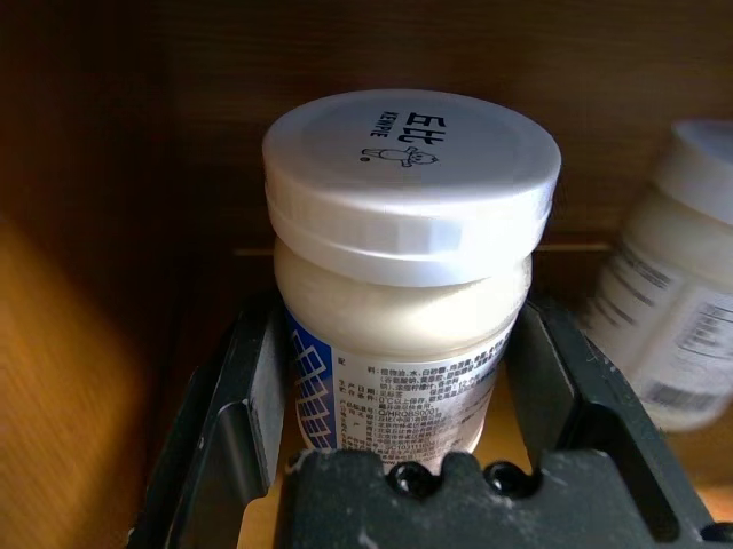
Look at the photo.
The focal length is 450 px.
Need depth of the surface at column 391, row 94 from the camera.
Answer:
9.8 centimeters
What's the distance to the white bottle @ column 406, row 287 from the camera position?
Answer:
6.9 centimeters
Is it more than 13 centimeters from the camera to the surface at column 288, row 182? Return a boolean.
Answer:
False
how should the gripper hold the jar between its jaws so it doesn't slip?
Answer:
grip it firmly but gently around the body on both sides, and keep it upright while lifting.
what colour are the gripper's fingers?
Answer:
the gripper's fingers are black.
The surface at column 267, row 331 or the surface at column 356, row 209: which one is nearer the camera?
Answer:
The surface at column 356, row 209
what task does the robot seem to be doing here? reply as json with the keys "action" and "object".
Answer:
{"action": "grasping", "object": "kewpie jar"}
